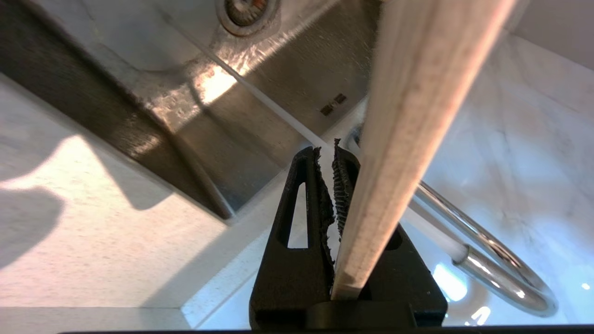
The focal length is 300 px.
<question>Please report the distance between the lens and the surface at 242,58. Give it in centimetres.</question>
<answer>52.7</answer>
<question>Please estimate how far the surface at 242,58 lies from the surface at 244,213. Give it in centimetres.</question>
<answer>27.2</answer>
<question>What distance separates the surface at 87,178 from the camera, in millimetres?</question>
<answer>228</answer>
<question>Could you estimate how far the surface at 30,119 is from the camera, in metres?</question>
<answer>0.176</answer>
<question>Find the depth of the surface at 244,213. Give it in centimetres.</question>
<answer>45.6</answer>
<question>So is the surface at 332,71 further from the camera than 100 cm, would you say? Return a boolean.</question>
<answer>false</answer>
